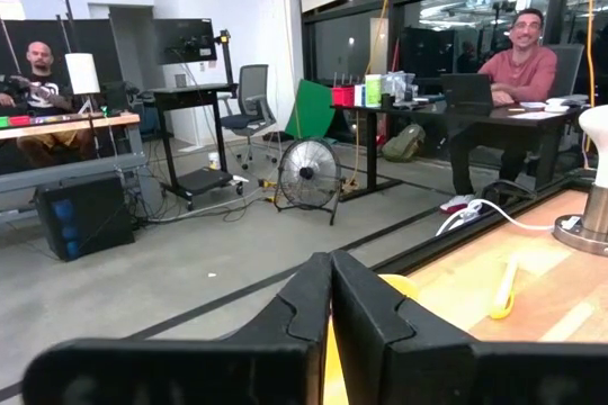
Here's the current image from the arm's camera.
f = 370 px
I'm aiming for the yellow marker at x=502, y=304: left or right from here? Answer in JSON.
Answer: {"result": "right"}
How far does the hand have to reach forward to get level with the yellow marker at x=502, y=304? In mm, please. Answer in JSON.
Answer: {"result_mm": 217}
